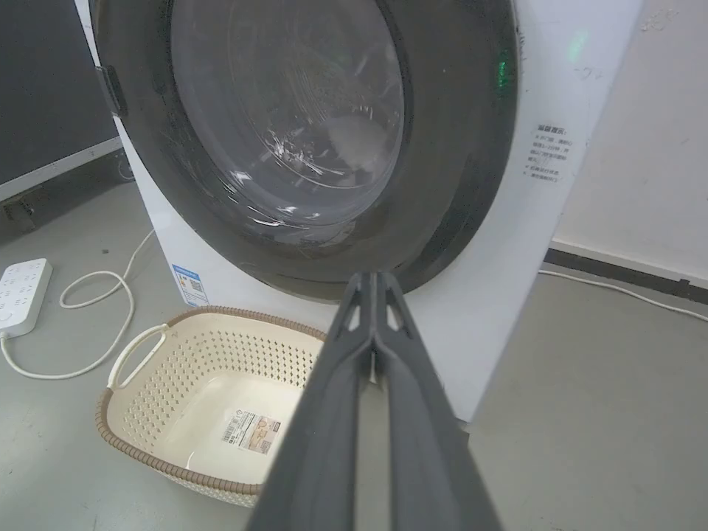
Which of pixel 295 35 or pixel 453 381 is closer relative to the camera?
pixel 295 35

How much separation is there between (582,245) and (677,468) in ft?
1.62

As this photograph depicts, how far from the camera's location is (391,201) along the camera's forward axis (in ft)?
1.16

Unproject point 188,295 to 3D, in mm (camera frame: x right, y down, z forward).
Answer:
(-338, 61, 744)

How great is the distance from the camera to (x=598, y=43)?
24.3 centimetres

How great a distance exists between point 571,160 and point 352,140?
231 millimetres

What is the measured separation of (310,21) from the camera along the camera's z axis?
359 millimetres

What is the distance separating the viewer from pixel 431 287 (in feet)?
1.45

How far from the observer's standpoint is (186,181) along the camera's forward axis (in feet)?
1.62

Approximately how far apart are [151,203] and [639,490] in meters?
0.90

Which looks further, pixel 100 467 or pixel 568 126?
pixel 100 467

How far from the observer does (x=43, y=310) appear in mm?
807

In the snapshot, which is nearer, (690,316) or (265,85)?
(265,85)

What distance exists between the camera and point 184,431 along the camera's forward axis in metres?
0.59

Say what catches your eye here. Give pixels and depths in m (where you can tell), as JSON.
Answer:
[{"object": "cream perforated basket", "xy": [139, 355]}, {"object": "washing machine", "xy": [529, 243], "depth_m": 0.350}]

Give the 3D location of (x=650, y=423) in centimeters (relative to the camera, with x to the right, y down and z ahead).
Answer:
(51.4, 27.5, 59.4)

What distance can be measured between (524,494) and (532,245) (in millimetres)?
405

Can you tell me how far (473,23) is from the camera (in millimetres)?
235
